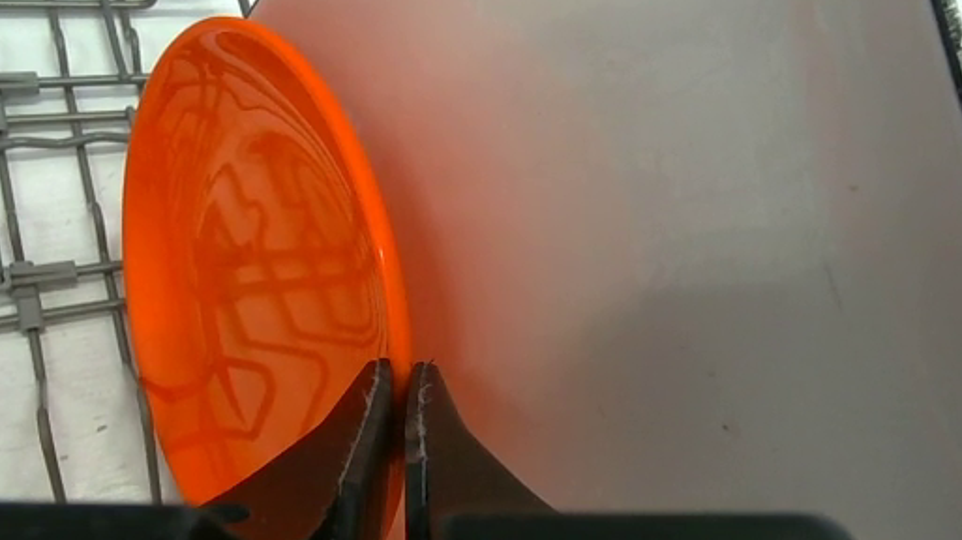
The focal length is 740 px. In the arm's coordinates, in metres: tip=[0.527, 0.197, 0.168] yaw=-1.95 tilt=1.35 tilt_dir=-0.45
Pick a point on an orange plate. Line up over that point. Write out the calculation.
Orange plate: pixel (267, 295)
Where the gripper would land: (286, 505)
Offset right in the image ≈ -0.024 m
Offset up in the image ≈ 0.039 m
Image right, in the arm's axes = (cos(yaw), sin(yaw)) = (cos(-1.95), sin(-1.95)) = (-0.370, -0.929)
Image up, in the arm's axes = (-sin(yaw), cos(yaw)) = (0.929, -0.370)
Move = offset right × image right + offset up × image up = -0.024 × (-0.370, -0.929) + 0.039 × (0.929, -0.370) = (0.045, 0.008) m
New position = tip + move = (0.527, 0.197) + (0.045, 0.008) = (0.572, 0.205) m
Length of the move = √(0.045² + 0.008²) = 0.046 m
Lined up to begin with (within 0.02 m)? 0.046 ≥ 0.02, so no
